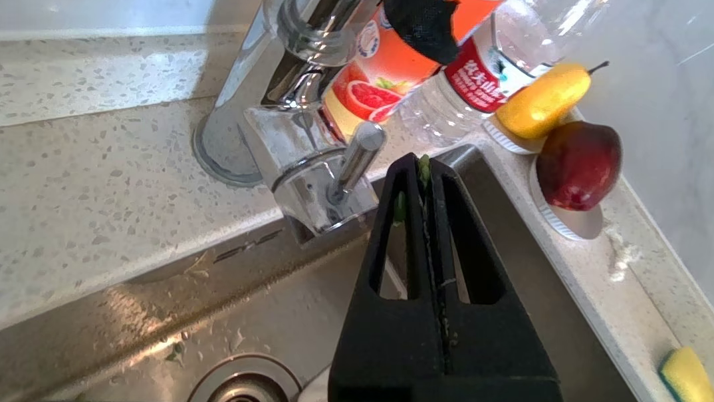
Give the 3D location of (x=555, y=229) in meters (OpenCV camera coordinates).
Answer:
(0.192, 0.027, 0.405)

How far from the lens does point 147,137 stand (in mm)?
251

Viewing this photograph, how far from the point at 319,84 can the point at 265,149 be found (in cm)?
3.9

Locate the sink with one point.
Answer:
[155, 321]

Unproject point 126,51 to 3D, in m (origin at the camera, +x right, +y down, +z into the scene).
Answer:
(-0.112, -0.073, 0.214)

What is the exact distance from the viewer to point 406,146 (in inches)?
13.32

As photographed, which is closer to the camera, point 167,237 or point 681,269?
point 167,237

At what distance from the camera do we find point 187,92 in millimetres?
267

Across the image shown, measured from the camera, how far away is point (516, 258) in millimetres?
422

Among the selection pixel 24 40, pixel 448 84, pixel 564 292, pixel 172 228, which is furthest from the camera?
pixel 564 292

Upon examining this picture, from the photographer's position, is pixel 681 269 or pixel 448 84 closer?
pixel 448 84

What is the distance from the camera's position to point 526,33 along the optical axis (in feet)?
0.887

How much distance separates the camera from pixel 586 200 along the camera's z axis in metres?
0.394

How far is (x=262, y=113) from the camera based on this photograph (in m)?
0.204

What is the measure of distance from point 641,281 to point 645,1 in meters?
0.286

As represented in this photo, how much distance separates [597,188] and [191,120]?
350mm

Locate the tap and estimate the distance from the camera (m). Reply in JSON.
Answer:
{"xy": [301, 116], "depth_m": 0.208}

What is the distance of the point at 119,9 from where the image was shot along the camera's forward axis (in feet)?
0.642

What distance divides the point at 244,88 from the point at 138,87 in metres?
0.071
